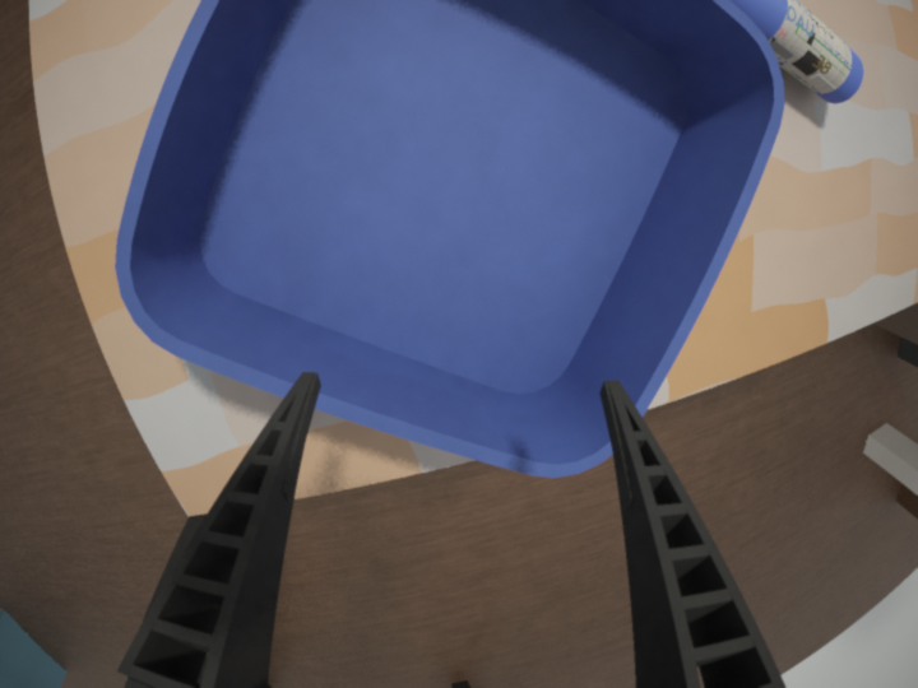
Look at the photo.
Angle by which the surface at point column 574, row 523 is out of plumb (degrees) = 90
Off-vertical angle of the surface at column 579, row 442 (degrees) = 0
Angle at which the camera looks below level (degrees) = 68
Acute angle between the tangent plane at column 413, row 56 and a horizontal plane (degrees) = 0
